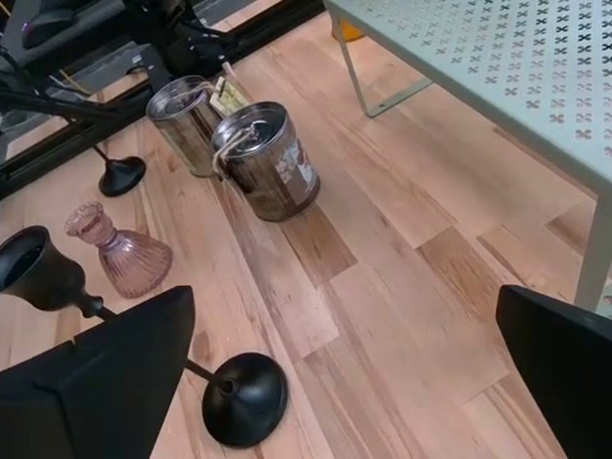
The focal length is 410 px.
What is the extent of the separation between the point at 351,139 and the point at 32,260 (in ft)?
1.13

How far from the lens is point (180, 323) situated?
0.317ft

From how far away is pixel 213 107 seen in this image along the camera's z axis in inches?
17.68

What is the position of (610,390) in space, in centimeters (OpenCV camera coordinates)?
(5.4, 2.8, 7.1)

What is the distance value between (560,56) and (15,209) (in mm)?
700

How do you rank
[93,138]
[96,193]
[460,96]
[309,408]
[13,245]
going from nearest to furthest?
[13,245] → [460,96] → [309,408] → [96,193] → [93,138]

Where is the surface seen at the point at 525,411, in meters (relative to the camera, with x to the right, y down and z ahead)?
(0.135, 0.112, 0.249)

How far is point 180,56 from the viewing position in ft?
2.06

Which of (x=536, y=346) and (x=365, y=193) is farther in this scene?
(x=365, y=193)

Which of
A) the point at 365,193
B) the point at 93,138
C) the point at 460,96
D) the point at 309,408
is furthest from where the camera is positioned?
the point at 93,138

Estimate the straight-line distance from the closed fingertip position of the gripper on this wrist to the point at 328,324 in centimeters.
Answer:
22.9

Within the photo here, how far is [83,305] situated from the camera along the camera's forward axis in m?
0.19

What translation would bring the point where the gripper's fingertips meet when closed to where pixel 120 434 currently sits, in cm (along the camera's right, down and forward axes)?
(-4.6, 1.8, -3.5)

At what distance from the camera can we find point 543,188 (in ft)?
1.10

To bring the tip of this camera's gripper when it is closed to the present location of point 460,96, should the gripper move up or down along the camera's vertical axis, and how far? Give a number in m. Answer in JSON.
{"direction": "up", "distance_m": 0.098}

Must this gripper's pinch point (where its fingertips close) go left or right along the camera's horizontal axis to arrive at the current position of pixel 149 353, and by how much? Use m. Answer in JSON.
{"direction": "left", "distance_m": 0.044}

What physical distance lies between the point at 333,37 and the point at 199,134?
279mm

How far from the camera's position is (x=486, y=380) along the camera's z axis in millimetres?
266

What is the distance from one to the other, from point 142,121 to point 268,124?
36.0cm

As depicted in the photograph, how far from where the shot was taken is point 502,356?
272 millimetres

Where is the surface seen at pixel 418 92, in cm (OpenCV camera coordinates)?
(12.8, -15.5, 46.4)

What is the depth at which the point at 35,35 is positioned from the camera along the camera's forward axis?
0.85 meters

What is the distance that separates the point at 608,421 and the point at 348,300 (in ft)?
0.88

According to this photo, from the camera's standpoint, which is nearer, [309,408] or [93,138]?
[309,408]

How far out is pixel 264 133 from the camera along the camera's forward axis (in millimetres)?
374

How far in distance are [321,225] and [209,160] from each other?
6.74 inches

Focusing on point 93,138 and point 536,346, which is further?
point 93,138
